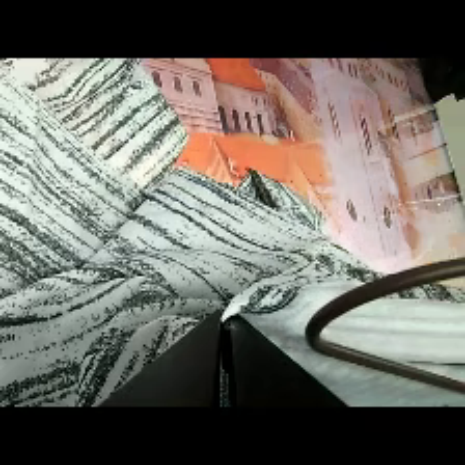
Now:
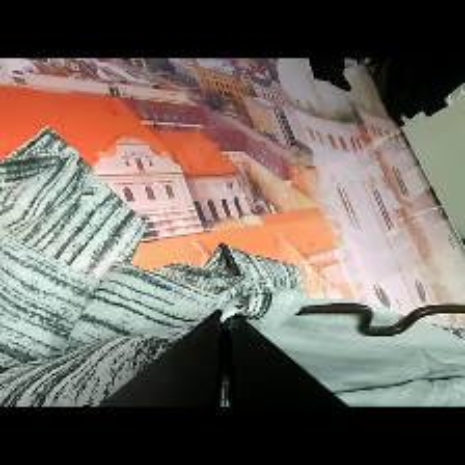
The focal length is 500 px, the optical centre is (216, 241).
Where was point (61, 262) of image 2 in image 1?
[97, 154]
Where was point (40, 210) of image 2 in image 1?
[84, 92]
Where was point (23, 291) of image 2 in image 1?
[57, 175]
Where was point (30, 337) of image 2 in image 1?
[60, 225]
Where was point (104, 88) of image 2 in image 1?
out of view
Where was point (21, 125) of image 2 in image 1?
out of view
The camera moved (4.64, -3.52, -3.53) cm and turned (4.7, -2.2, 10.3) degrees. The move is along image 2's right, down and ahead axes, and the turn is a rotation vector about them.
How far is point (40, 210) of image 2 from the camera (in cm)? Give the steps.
Match in image 1: (84, 92)
Lens distortion: small
Without the rotation = (84, 92) rotated by (-4.7, 2.2, -10.3) degrees = (86, 160)
Disparity in y = 160 − 210 = -50 px
Pixels from centre = 160 − 241 = -81 px
Depth = (focal length × move down − pixels from centre × move ahead) ÷ disparity = (500 × (-3.52) − (-81) × (-3.53)) ÷ (-50) = (-1760 − 285.93) ÷ (-50) = -2045.93 ÷ (-50) = 40.9 cm
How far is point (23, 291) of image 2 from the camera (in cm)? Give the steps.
Match in image 1: (57, 175)
Lens distortion: small
Without the rotation = (57, 175) rotated by (-4.7, 2.2, -10.3) degrees = (73, 244)
Disparity in x = 73 − 23 = 50 px
Pixels from centre = 73 − 216 = -143 px
Depth = (focal length × move right − pixels from centre × move ahead) ÷ disparity = (500 × 4.64 − (-143) × (-3.53)) ÷ 50 = (2320 − 504.79) ÷ 50 = 1815.21 ÷ 50 = 36.3 cm
